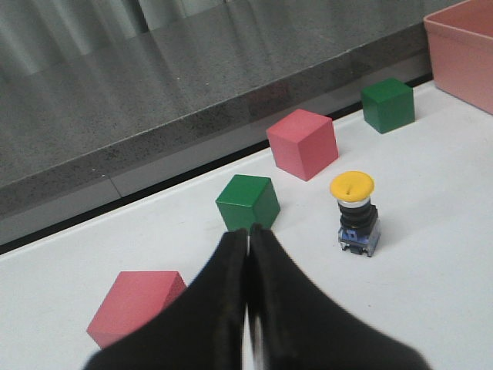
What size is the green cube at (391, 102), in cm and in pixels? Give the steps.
Physical size ≈ 6.7 cm
Opposite edges: (363, 114), (412, 95)
Size in pixels = √((412 − 363)² + (114 − 95)²) = 53 px
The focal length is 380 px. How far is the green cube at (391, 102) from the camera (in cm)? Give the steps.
Depth = focal length × physical size ÷ size in pixels = 380 × 6.7 ÷ 53 = 48.0 cm
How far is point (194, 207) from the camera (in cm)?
49.8
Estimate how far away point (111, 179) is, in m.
0.529
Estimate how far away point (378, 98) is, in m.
0.490
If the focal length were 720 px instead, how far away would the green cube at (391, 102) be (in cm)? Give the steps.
Depth = focal length × physical size ÷ size in pixels = 720 × 6.7 ÷ 53 = 91.0 cm
